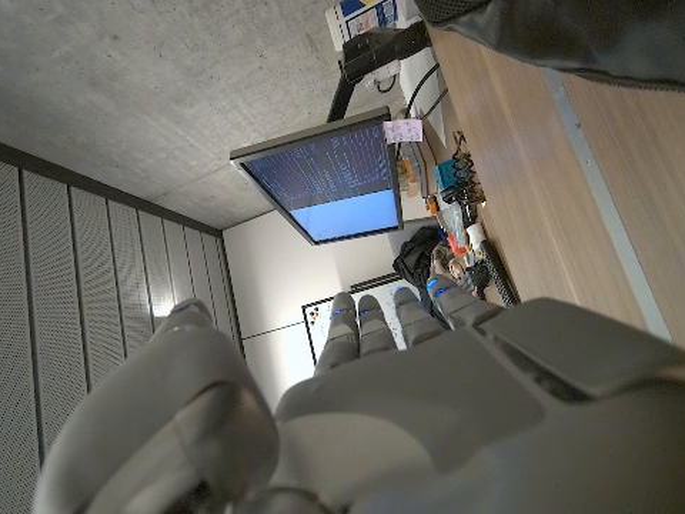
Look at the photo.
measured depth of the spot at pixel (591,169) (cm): 26.4
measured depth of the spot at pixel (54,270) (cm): 128.2
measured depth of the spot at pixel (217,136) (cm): 159.1
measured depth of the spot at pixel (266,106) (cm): 151.0
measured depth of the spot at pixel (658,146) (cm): 20.1
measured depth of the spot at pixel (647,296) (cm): 24.0
